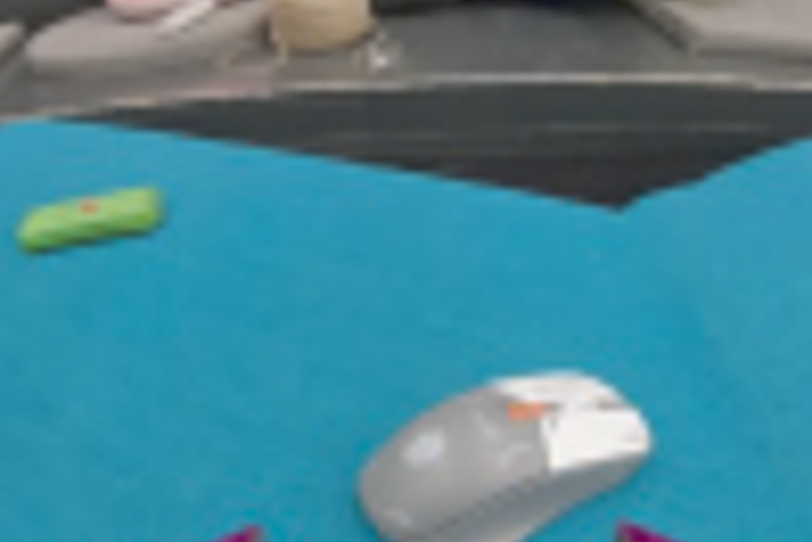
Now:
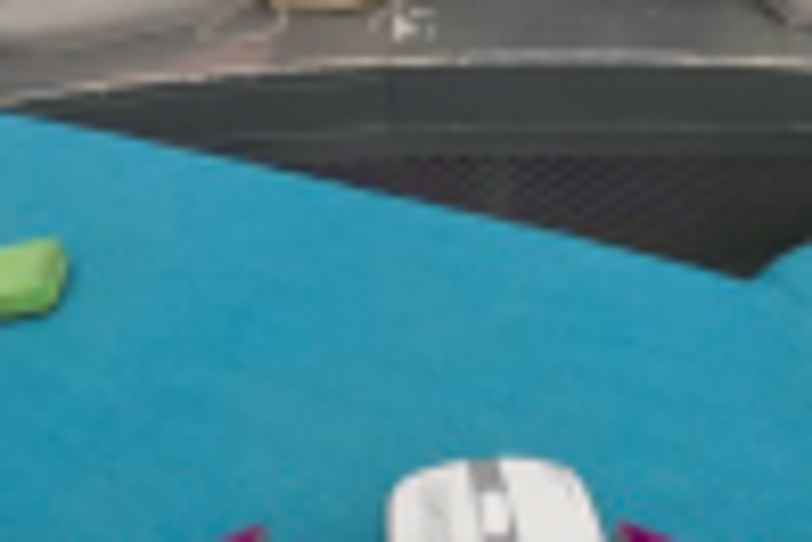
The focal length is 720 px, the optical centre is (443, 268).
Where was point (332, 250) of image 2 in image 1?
[341, 194]
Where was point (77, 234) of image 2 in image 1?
[166, 187]
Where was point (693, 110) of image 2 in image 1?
[604, 118]
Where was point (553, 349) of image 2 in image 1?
[481, 237]
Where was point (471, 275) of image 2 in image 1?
[431, 204]
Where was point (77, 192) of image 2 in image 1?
[152, 168]
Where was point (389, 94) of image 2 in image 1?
[371, 109]
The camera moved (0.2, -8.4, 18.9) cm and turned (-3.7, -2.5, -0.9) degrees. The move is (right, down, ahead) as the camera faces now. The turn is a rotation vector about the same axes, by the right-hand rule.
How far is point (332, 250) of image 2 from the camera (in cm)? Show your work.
In image 1: (341, 194)
Lens distortion: small
Without the rotation = (341, 194) rotated by (3.7, 2.5, 0.9) degrees = (374, 146)
Shift in y = 146 − 250 = -104 px
Pixels from centre = 146 − 268 = -122 px
Depth = (focal length × move down − pixels from centre × move ahead) ÷ shift = (720 × (-8.4) − (-122) × 18.9) ÷ (-104) = (-6048 − (-2305.8)) ÷ (-104) = -3742.2 ÷ (-104) = 36.0 cm
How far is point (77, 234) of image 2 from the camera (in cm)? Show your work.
In image 1: (166, 187)
Lens distortion: too large to triangulate
Depth ≈ 37.6 cm
